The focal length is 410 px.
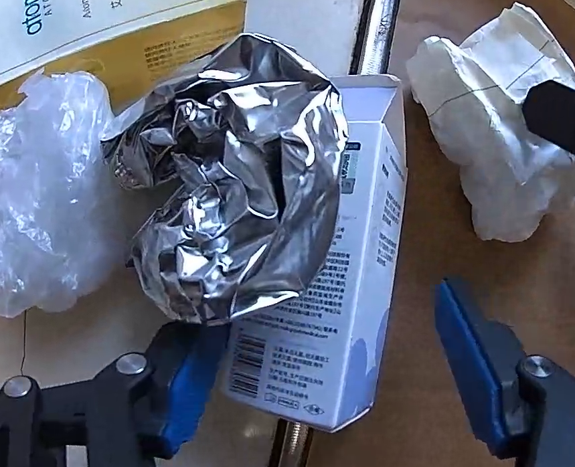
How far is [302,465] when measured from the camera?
0.130m

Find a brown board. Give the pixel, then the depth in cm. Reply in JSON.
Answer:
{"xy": [441, 397], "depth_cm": 14.1}

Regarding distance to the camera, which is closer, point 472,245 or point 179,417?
point 179,417

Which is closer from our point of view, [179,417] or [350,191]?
[179,417]

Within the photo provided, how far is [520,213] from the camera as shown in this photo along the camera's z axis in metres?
0.122

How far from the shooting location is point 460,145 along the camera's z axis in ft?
0.415

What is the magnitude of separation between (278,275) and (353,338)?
1.20 inches

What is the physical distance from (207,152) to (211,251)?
0.022 metres

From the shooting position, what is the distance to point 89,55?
104mm

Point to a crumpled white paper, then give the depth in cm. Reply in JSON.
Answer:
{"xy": [501, 130], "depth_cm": 11.2}

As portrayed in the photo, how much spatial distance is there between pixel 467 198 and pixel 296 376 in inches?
3.91

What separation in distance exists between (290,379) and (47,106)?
0.093m

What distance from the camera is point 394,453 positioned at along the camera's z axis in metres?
0.135

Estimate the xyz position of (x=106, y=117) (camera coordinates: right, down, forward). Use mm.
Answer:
(-49, -29, 100)

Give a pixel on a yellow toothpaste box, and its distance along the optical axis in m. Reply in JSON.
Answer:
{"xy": [86, 9], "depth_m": 0.100}

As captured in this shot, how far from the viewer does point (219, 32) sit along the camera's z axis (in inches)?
4.74

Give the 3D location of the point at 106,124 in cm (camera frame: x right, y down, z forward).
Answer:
(-4.8, -2.7, 10.0)

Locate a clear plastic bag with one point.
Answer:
[26,197]

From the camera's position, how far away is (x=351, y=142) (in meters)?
0.109

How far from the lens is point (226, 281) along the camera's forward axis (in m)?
0.082

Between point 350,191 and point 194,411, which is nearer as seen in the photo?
point 194,411
